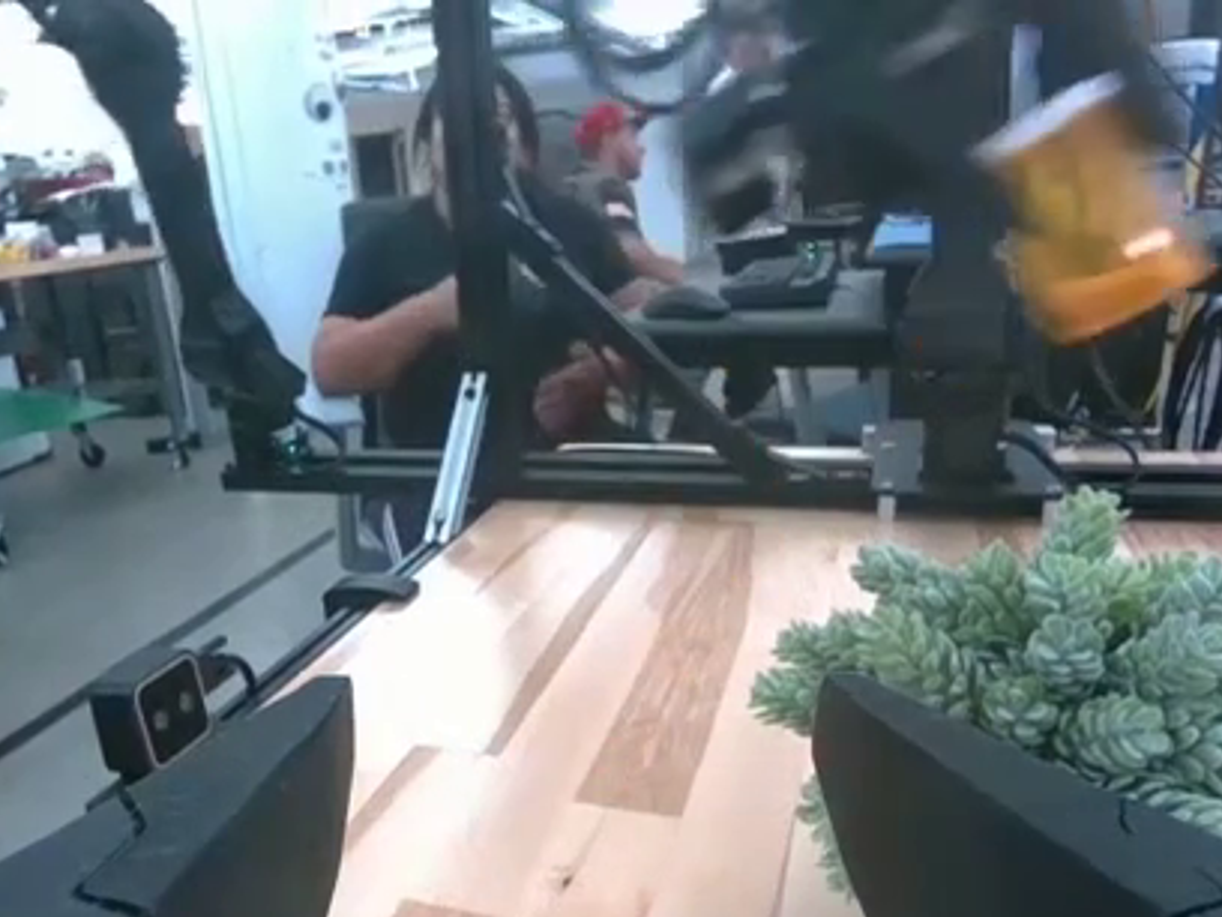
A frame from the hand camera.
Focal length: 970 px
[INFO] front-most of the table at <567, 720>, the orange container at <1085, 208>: the orange container
